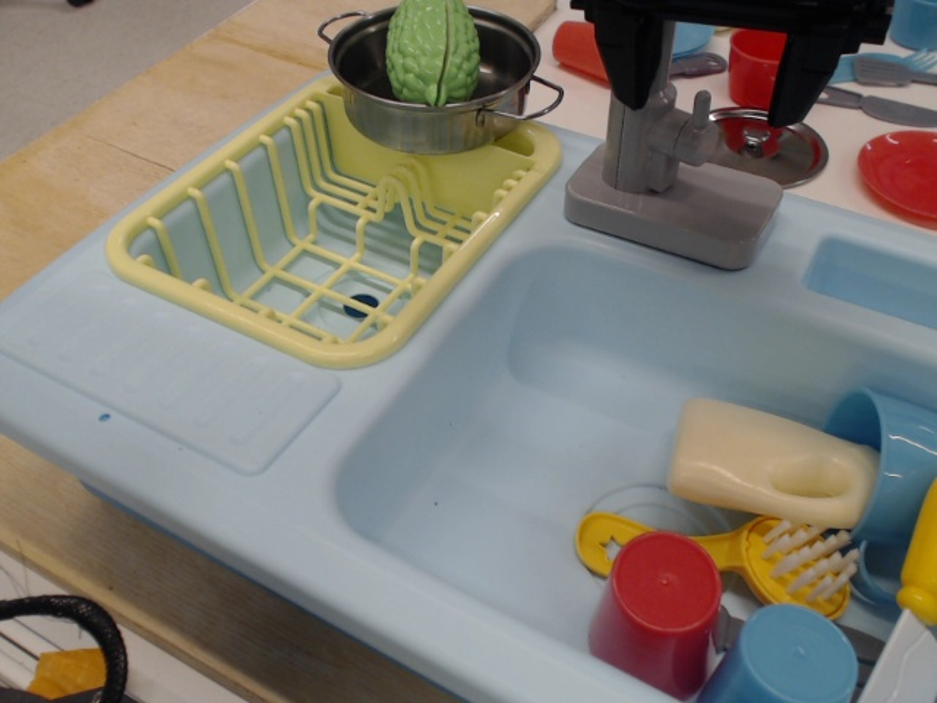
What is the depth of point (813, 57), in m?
0.28
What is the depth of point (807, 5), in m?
0.28
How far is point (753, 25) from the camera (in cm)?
28.4
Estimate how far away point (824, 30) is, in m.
0.27
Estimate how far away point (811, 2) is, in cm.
27.5
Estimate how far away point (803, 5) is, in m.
0.28
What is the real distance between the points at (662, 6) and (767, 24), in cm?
3.4
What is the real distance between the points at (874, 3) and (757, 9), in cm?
3.3
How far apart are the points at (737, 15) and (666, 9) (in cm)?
2.3
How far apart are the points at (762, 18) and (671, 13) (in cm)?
2.9
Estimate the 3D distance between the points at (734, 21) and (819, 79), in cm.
3.3
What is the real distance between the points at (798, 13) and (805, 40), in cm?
1.0
